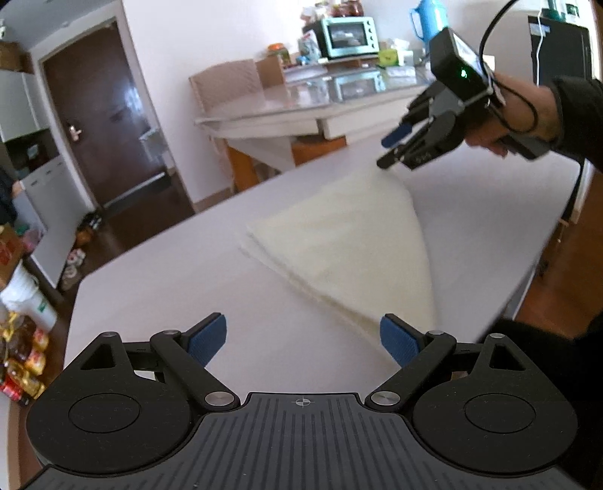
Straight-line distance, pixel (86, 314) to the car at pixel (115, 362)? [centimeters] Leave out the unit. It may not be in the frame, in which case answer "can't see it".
can't see it
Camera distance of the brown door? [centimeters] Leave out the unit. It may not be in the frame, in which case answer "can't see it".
238.2
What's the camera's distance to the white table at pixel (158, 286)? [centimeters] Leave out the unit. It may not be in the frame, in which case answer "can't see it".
29.8
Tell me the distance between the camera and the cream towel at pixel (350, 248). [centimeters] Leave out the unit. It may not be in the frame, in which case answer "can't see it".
27.5
